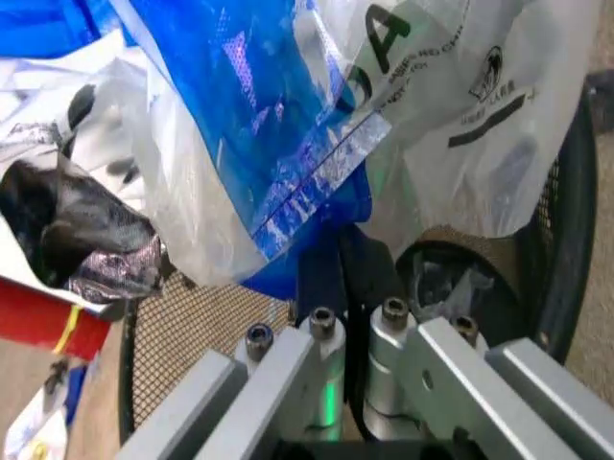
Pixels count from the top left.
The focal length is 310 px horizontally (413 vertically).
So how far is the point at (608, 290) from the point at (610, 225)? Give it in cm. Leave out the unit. 4.5
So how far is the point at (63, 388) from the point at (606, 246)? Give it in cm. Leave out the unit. 99.5
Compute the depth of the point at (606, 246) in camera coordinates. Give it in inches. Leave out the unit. 10.6
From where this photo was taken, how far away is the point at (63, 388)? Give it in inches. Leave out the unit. 28.8
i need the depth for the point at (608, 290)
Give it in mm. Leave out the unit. 258
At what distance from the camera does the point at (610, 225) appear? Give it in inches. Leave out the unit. 10.6
